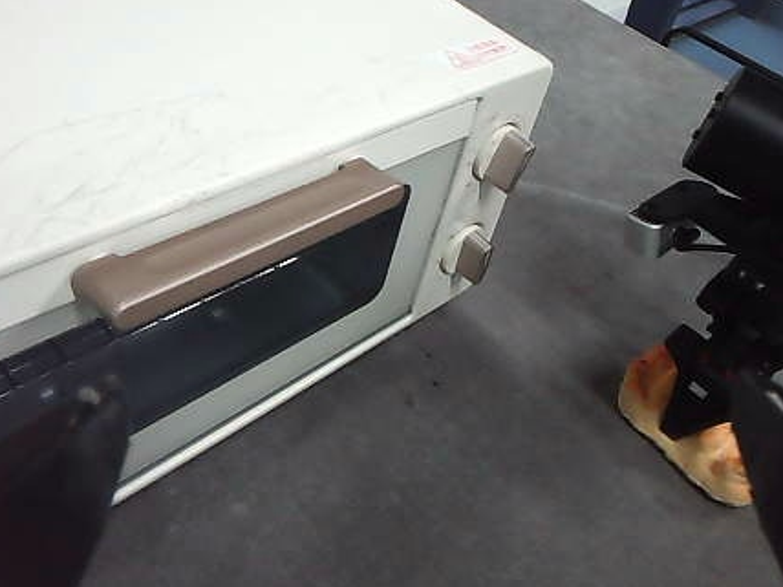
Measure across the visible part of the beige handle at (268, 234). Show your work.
Actual size ≈ 13.2 cm
Endpoints: (91, 302), (400, 184)
Apparent size = √((400 - 91)² + (302 - 184)²) = 331 px
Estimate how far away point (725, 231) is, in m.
0.442
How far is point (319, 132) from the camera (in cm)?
35.0
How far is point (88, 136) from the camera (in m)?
0.313
